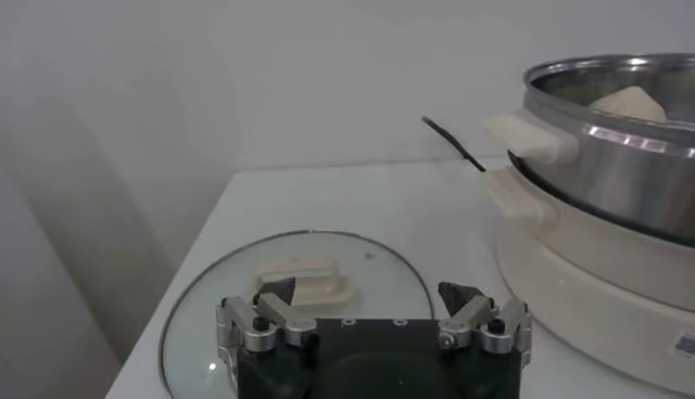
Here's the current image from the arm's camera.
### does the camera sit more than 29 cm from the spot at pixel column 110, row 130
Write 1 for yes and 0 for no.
1

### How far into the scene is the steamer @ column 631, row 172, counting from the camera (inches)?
9.8 in

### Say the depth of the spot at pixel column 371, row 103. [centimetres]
63.3 cm

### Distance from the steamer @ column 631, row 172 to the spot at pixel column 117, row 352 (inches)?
45.6 in

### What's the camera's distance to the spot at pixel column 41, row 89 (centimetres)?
60.1 cm

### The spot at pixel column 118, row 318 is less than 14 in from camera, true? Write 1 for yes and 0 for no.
0

